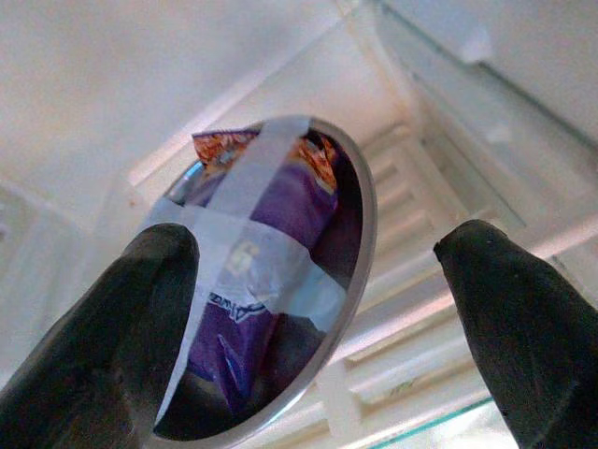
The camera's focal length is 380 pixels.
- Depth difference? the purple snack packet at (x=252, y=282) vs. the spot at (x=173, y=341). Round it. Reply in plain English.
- Behind the spot at (x=173, y=341), at a greater camera distance, sits the purple snack packet at (x=252, y=282), by 2 inches.
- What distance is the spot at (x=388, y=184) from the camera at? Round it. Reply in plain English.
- Along the camera's viewing axis, the spot at (x=388, y=184) is 13 inches out.
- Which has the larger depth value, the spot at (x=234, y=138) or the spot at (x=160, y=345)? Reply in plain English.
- Of the pair the spot at (x=234, y=138) and the spot at (x=160, y=345), the one farther out is the spot at (x=234, y=138).
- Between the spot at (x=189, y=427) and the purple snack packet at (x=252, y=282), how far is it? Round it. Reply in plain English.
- Going straight from the purple snack packet at (x=252, y=282) to the spot at (x=189, y=427) covers 2 inches.
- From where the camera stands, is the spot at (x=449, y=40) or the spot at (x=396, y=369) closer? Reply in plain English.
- Checking the spot at (x=449, y=40) against the spot at (x=396, y=369), the one with less depth is the spot at (x=449, y=40).
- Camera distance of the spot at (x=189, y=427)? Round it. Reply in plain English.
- From where the picture was taken, the spot at (x=189, y=427) is about 5 inches away.
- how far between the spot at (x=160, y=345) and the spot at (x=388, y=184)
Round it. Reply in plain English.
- A string stretched from the spot at (x=160, y=345) to the spot at (x=388, y=184) would measure 11 inches.
